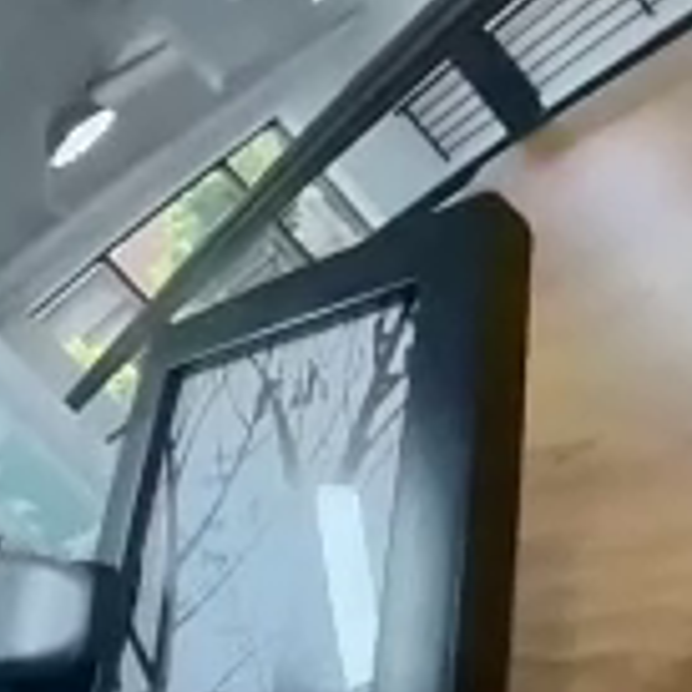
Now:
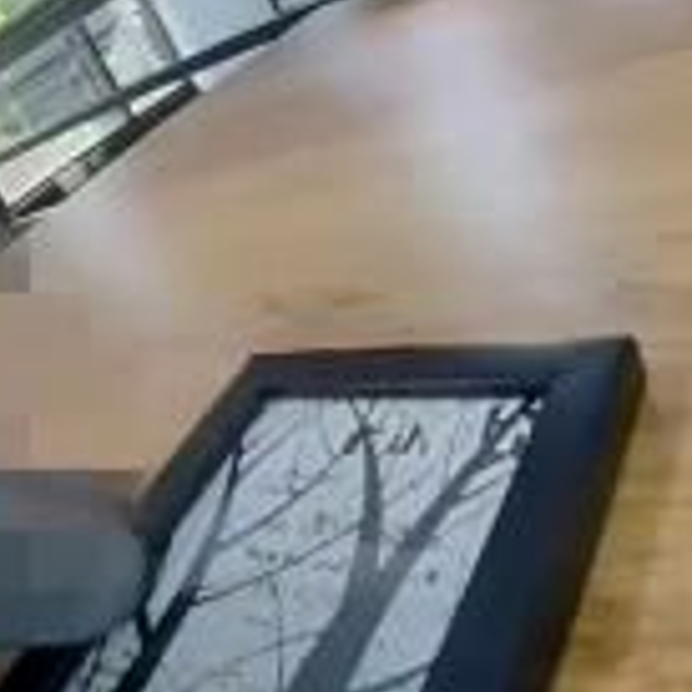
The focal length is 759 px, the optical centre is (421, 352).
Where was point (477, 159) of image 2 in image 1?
[645, 307]
